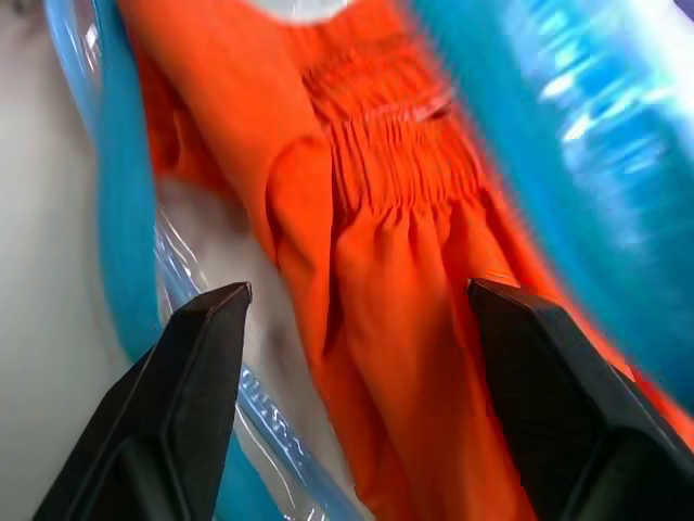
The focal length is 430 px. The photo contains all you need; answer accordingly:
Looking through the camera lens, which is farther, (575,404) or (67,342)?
(67,342)

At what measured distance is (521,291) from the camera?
8.6 cm

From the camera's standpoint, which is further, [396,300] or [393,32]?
[393,32]

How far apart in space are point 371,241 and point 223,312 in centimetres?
4.3

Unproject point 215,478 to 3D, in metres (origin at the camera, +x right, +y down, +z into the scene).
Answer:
(-0.022, 0.038, 0.074)

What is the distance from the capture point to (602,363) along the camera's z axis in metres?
0.065

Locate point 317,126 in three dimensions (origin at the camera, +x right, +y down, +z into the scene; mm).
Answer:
(-6, -36, 115)

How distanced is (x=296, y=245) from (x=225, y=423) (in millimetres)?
40

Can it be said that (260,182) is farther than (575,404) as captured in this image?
Yes

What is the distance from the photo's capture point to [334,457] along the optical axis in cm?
10.5

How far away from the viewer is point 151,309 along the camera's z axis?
10.4 centimetres

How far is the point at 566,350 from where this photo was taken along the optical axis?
66mm

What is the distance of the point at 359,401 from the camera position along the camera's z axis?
0.098 m

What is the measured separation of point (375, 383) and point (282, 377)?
2.8cm

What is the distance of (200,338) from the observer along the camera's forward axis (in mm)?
70

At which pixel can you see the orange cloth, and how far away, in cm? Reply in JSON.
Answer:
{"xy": [390, 217], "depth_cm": 11.2}

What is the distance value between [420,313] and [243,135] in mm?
59

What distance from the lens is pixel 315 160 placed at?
0.110 metres
